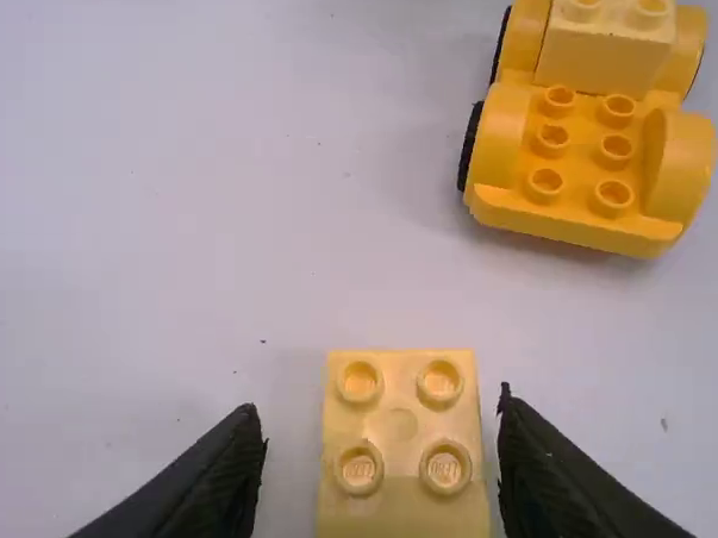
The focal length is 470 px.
<question>For the TCP to reach the yellow plastic block at pixel (610, 32), what translation is needed in the TCP frame? A rough figure will do. Say it as you would aloud.</question>
<answer>Right: six centimetres, up: seven centimetres and forward: six centimetres.</answer>
